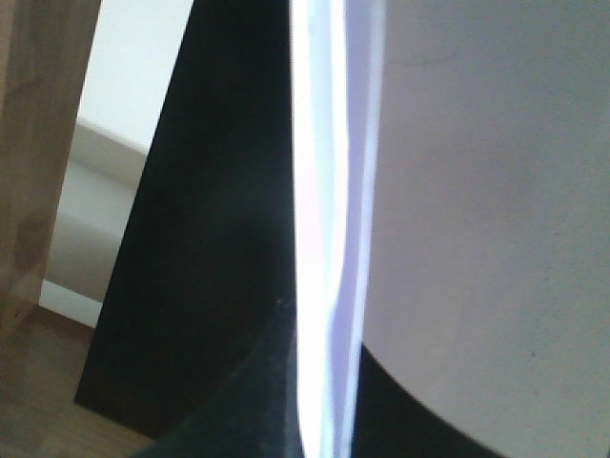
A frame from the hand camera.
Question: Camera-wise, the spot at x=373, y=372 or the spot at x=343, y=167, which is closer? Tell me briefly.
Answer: The spot at x=373, y=372 is closer to the camera.

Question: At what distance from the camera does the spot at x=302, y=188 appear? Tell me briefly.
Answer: About 22.8 cm.

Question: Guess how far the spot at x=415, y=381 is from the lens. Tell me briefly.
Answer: I'd say 33.7 cm.

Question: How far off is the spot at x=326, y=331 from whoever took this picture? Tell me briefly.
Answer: Somewhere near 9.7 cm.

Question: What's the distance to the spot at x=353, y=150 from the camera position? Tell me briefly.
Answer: About 31.9 cm.

